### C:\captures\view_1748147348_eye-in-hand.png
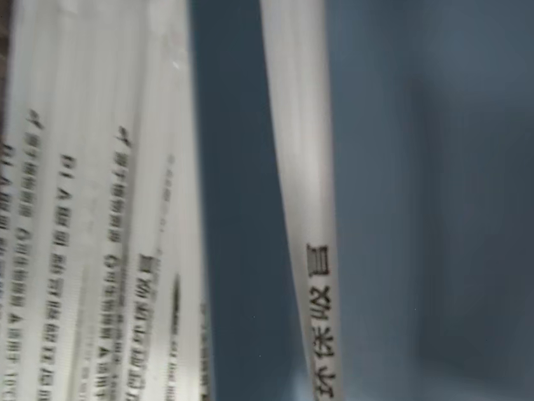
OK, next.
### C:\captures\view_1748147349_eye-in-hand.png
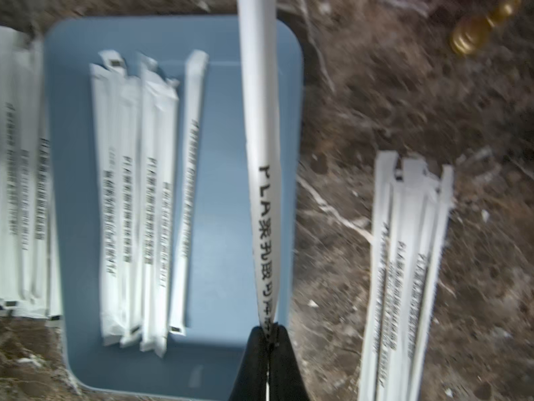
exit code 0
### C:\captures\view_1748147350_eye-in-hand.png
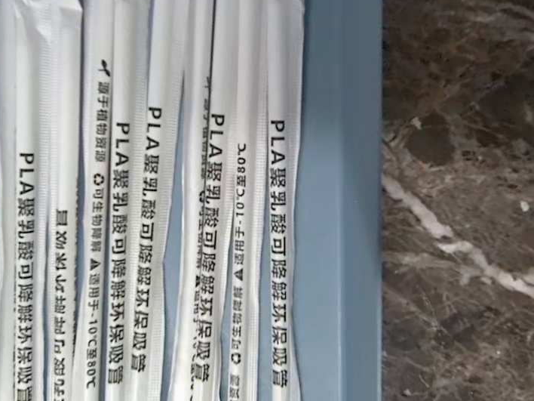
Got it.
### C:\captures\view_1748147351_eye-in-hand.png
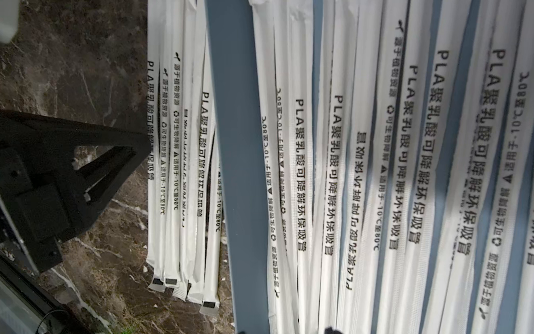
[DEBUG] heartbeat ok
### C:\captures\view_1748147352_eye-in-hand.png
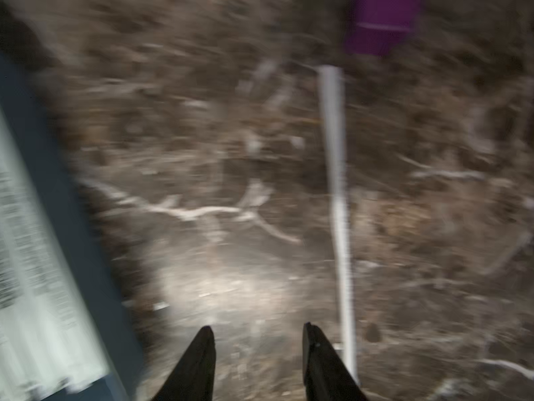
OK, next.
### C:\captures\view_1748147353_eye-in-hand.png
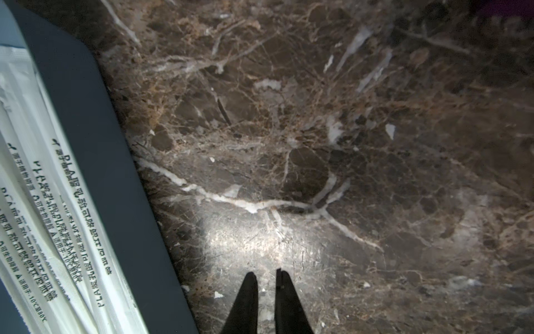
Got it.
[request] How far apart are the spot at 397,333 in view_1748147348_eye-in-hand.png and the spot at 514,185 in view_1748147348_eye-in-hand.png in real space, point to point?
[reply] 5.1 cm
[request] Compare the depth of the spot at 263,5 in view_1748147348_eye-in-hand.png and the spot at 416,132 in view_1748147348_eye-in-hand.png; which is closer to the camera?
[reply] The spot at 263,5 in view_1748147348_eye-in-hand.png
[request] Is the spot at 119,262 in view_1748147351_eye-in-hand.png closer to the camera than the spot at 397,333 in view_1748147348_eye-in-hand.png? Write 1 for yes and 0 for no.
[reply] 0
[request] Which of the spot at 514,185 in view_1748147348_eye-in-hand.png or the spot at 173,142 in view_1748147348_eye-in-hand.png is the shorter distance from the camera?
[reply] The spot at 514,185 in view_1748147348_eye-in-hand.png
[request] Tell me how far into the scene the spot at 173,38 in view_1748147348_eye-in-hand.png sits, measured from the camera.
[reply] 14.7 cm
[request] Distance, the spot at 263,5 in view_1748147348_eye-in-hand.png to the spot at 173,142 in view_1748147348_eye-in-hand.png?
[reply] 7.9 cm
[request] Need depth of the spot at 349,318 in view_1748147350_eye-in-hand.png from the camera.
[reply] 18.5 cm
